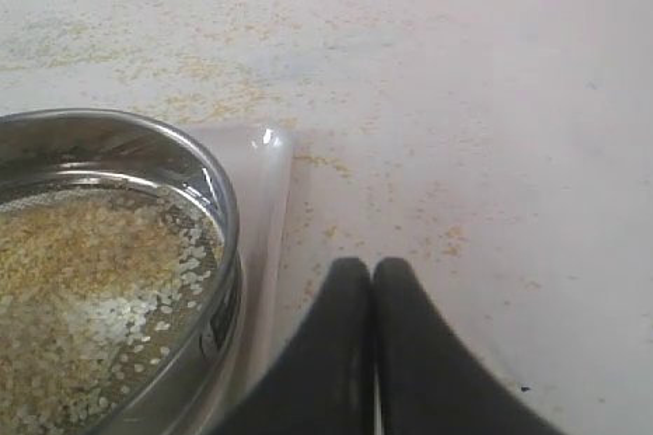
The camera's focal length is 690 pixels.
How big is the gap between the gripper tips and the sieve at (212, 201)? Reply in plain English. 22.5 centimetres in a straight line.
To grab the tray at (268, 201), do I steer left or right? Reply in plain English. Left for the tray at (268, 201).
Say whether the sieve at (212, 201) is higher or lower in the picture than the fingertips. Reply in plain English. The sieve at (212, 201) is higher in the picture.
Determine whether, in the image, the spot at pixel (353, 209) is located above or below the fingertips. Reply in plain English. The spot at pixel (353, 209) appears above the fingertips in the image.
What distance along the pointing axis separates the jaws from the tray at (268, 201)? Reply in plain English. Looks like 22.9 centimetres.
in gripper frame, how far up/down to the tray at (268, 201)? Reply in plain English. It's 9.0 centimetres down in the gripper's frame.
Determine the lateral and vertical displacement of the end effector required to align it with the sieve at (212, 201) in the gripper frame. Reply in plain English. Go 6.9 centimetres left and 7.5 centimetres down.
